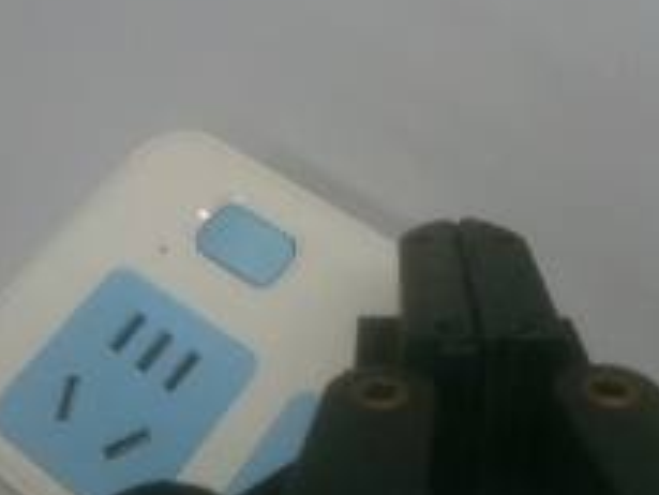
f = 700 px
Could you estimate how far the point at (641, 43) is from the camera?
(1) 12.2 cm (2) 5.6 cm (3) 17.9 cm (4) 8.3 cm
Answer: (3) 17.9 cm
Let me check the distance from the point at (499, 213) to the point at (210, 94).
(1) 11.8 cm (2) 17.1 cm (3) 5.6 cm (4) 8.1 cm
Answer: (4) 8.1 cm
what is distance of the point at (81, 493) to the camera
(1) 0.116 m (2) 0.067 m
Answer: (1) 0.116 m
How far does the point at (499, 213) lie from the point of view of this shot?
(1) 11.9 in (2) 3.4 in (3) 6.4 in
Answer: (3) 6.4 in
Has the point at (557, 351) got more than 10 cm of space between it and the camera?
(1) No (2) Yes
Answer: (1) No
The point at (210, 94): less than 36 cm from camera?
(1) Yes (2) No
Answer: (1) Yes
